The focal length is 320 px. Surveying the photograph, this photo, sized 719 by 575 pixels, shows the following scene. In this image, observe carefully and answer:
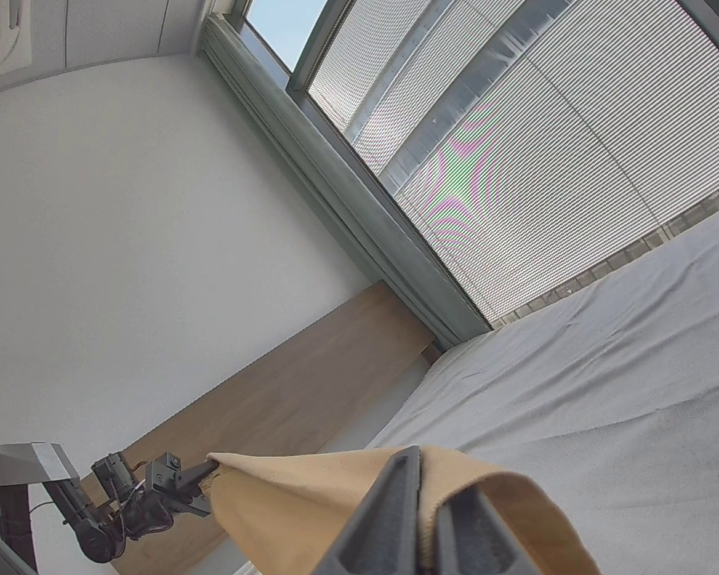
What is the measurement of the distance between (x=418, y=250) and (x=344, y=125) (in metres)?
0.79

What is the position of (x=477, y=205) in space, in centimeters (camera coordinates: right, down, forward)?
(47.6, -34.0, 122.2)

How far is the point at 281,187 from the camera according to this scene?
166.8 centimetres

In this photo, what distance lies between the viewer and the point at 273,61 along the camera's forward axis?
170.8 centimetres

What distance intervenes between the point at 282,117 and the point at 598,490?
70.80 inches

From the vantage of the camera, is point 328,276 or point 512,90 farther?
point 328,276

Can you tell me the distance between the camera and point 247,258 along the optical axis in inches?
54.73

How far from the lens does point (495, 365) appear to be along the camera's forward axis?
90.7 cm

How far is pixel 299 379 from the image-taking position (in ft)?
3.85

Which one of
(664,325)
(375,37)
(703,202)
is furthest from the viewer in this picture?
(375,37)

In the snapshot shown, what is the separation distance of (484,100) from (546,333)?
34.53 inches

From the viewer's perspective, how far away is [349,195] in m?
1.44

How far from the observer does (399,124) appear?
4.373ft

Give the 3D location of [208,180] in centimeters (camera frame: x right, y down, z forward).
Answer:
(-74.5, -50.8, 147.8)

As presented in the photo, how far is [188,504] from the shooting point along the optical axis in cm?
37.0

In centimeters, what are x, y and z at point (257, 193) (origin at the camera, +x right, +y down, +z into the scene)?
(-52.5, -46.6, 157.6)

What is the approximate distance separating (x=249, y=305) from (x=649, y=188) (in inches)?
60.47

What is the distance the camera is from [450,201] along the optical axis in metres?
1.31

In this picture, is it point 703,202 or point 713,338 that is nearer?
point 713,338

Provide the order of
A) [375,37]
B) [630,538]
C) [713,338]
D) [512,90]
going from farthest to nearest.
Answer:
[375,37], [512,90], [713,338], [630,538]

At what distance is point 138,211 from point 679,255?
1905mm

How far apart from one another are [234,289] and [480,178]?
42.91 inches
